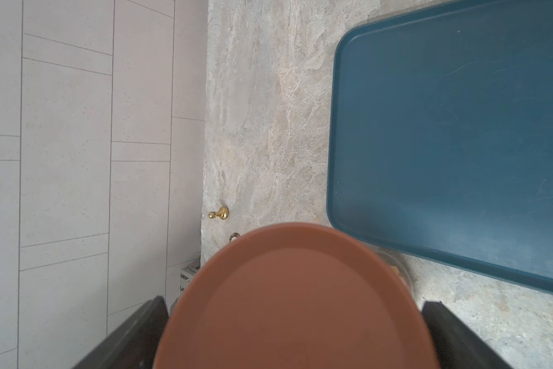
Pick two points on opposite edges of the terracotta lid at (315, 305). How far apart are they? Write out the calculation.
Actual span: about 6.8 cm
Edge pixels: (176, 305), (415, 305)
Span in the image = 415 - 176 = 239 px
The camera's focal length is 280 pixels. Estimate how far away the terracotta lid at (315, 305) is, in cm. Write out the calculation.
Distance from the camera = focal length * actual span / span in the image = 280 * 6.8 / 239 = 8.0 cm
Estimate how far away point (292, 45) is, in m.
0.472
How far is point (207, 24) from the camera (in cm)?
70.2
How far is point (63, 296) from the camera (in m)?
0.518
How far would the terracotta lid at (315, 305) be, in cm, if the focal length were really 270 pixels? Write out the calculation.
Distance from the camera = focal length * actual span / span in the image = 270 * 6.8 / 239 = 7.7 cm
